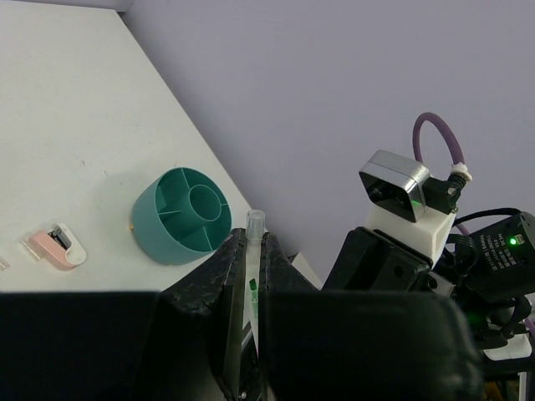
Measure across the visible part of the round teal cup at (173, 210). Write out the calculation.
Physical size ~ 13.7 cm
Endpoints: (152, 183), (207, 252)
Size in the image = sqrt((207 - 152)**2 + (252 - 183)**2) = 88 px
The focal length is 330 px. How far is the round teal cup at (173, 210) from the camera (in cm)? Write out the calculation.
Depth = focal length * physical size / size in the image = 330 * 13.7 / 88 = 51.4 cm
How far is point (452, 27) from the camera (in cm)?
52.9
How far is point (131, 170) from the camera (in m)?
0.58
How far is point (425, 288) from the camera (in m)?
0.22
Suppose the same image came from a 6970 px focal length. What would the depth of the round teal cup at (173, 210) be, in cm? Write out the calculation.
Depth = focal length * physical size / size in the image = 6970 * 13.7 / 88 = 1085.1 cm
